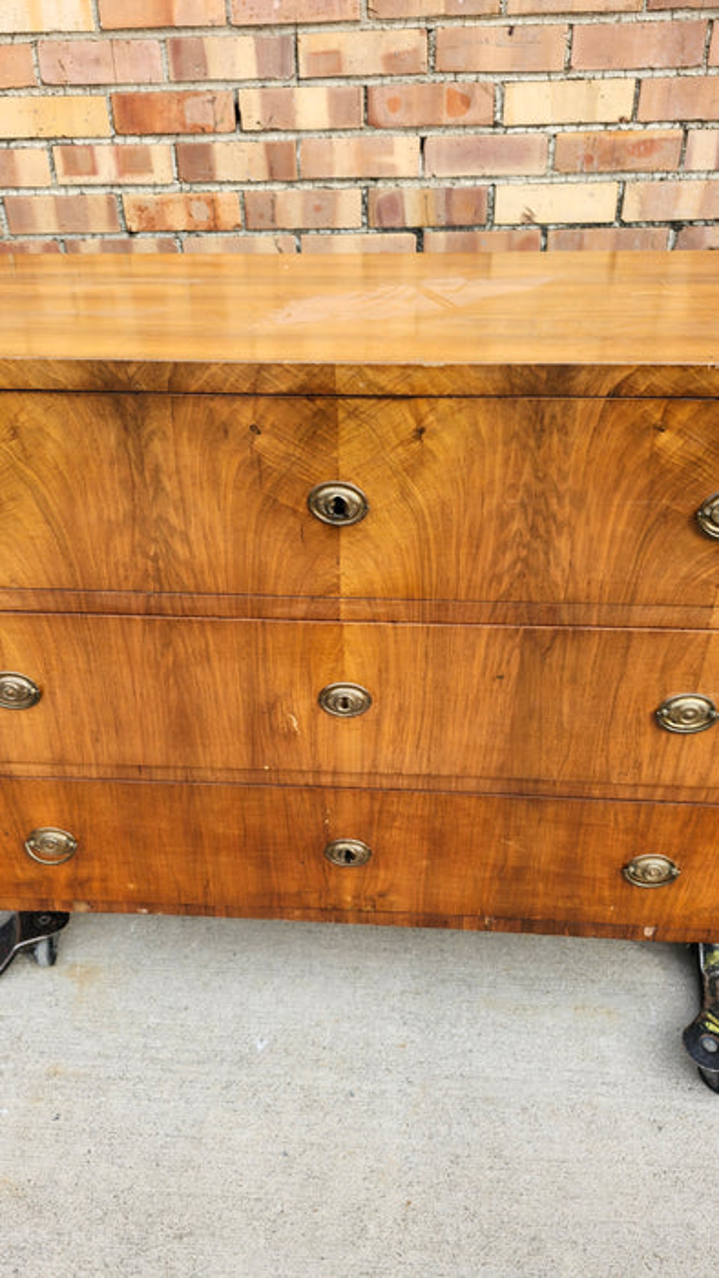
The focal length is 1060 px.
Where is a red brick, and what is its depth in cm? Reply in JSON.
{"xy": [637, 44], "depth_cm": 158.2}
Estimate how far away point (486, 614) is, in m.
1.249
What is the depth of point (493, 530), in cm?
120.0
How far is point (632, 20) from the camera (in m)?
1.571
